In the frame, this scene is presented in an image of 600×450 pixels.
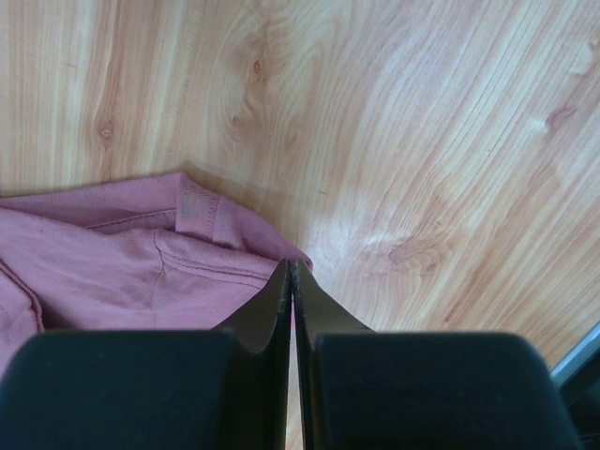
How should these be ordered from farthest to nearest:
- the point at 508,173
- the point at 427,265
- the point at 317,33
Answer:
the point at 427,265
the point at 508,173
the point at 317,33

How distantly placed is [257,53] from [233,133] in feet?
0.106

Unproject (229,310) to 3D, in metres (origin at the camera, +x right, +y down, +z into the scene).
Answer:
(-0.034, 0.045, 0.186)

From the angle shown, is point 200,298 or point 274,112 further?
point 200,298

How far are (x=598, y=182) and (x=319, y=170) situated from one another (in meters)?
0.120

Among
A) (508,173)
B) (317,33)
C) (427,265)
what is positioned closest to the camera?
(317,33)

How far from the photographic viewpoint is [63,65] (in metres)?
0.142

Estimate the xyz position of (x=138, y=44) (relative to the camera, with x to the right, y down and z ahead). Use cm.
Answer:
(-6.0, -6.9, 13.8)

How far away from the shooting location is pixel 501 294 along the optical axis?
181 millimetres

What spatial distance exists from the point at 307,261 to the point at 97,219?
10.0cm

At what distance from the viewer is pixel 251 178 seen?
0.524 feet

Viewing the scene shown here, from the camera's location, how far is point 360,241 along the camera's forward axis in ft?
0.562

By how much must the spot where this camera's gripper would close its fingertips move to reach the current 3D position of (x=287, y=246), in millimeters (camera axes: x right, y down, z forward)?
(-3, -10, 19)

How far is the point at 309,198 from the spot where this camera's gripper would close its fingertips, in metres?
0.035

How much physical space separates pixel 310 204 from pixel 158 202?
0.226 ft

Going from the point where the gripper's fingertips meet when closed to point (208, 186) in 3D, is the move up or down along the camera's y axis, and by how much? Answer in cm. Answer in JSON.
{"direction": "up", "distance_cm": 3.7}

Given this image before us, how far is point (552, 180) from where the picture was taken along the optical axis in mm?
154

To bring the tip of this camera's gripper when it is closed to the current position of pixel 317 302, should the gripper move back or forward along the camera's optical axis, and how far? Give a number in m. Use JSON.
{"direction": "back", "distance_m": 0.047}

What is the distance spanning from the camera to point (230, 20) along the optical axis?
13.3 centimetres

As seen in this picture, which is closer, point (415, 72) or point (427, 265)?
point (415, 72)

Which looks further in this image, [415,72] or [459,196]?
[459,196]

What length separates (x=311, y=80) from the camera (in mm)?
141

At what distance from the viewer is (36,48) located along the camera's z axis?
0.140 metres

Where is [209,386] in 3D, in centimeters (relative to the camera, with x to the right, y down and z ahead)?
(-0.8, 1.4, 3.2)

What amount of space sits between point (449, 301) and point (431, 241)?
3.8 cm

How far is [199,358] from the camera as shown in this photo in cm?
3.3

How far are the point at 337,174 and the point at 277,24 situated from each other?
0.206 ft
